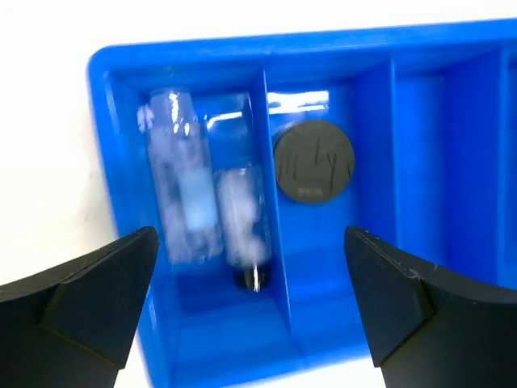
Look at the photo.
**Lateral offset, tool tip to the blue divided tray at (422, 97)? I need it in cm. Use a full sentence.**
Centering the tool tip on the blue divided tray at (422, 97) calls for a sideways translation of 14.0 cm right.

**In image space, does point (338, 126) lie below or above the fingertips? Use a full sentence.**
Point (338, 126) appears above the fingertips in the shot.

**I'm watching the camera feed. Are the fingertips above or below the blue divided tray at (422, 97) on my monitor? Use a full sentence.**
In the camera image, the fingertips are below the blue divided tray at (422, 97).

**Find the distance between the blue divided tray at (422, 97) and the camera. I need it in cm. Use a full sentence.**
The distance between the lens and the blue divided tray at (422, 97) is 25.8 cm.

